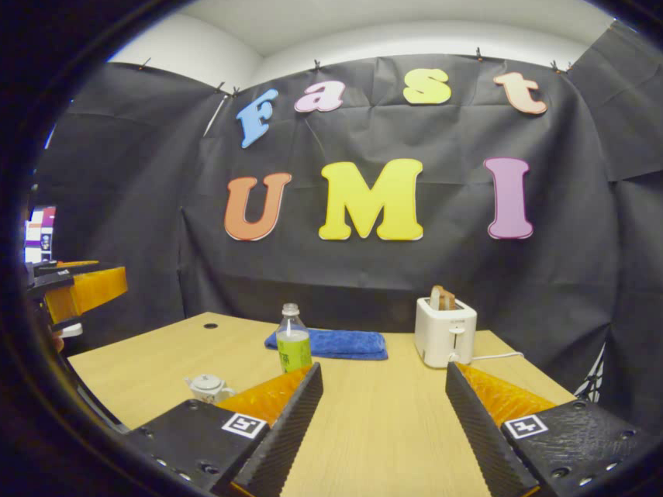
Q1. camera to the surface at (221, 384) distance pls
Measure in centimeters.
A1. about 37.8 centimeters

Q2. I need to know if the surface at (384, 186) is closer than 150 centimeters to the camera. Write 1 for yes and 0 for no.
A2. 1

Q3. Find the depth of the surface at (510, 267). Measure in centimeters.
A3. about 63.5 centimeters

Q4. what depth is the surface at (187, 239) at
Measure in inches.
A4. about 51.1 inches

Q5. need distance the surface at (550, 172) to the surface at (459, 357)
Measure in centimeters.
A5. about 75.2 centimeters

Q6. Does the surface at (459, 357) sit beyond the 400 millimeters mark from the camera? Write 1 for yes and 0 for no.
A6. 1

